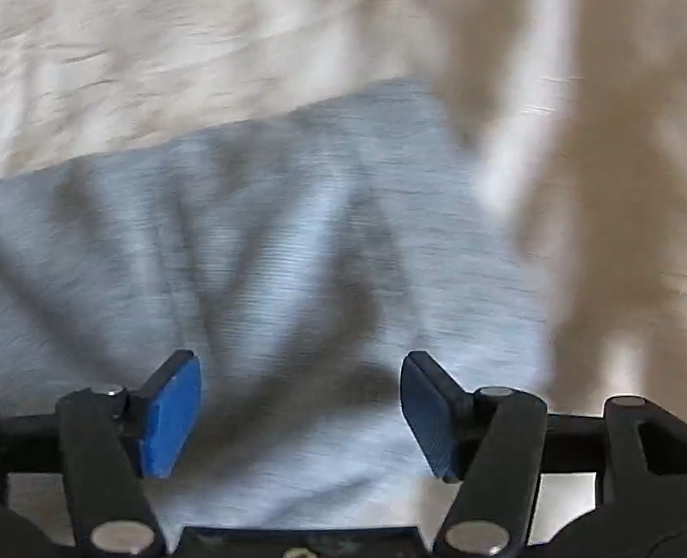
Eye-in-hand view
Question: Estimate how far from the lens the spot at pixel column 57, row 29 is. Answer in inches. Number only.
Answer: 13.5

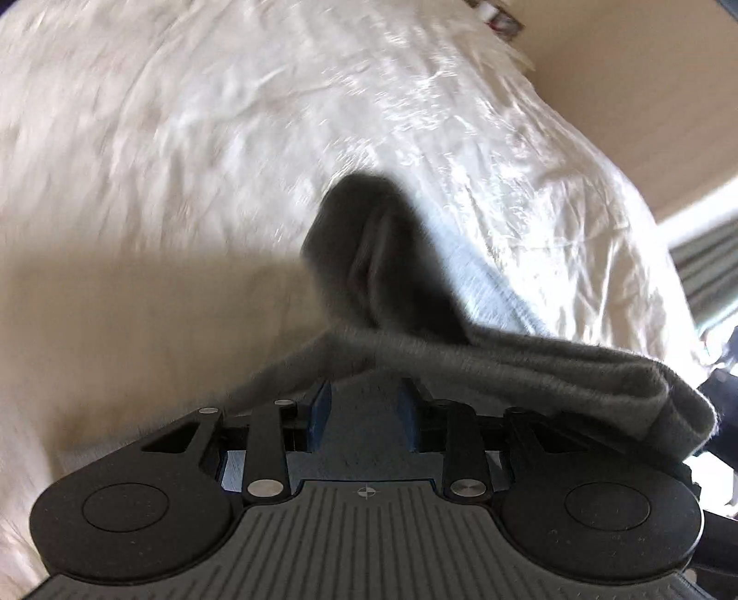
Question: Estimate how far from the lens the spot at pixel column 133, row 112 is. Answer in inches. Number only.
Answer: 7.7

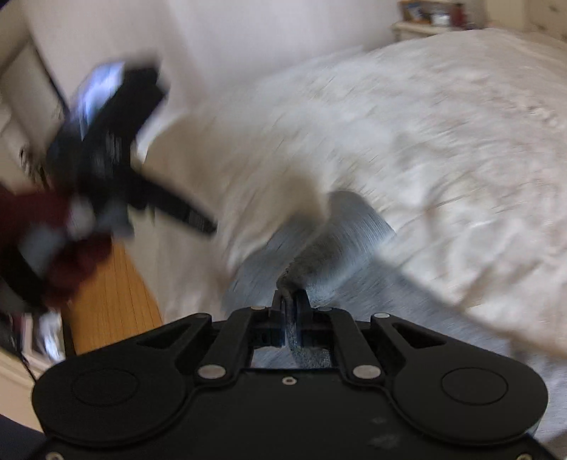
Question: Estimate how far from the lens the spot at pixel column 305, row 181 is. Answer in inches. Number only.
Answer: 11.7

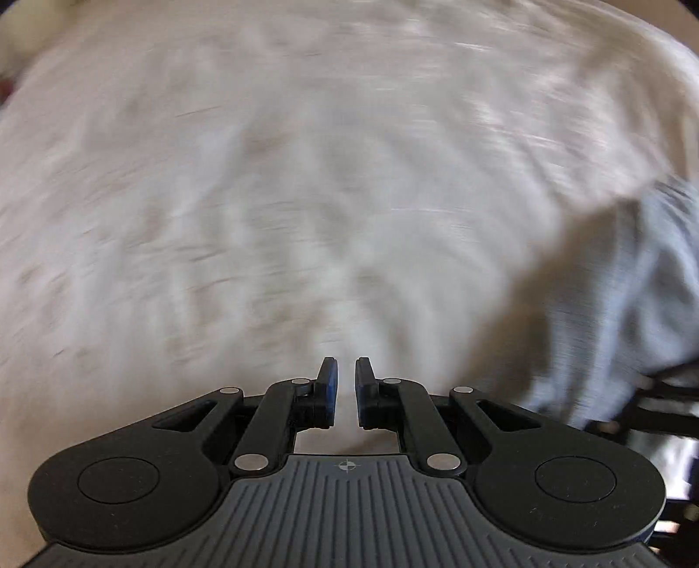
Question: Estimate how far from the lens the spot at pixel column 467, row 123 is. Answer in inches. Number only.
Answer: 11.4

